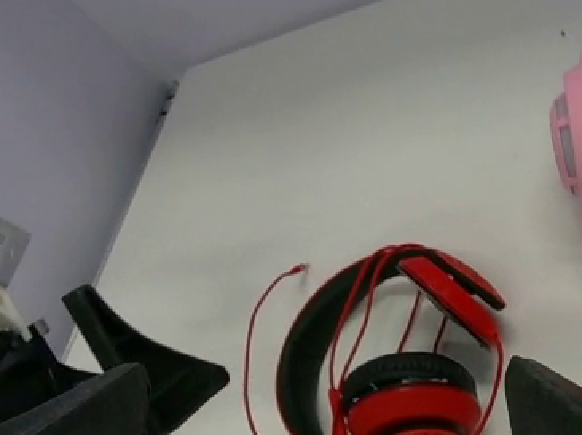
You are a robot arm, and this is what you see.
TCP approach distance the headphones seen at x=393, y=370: 13 cm
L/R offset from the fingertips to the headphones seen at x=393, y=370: 3 cm right
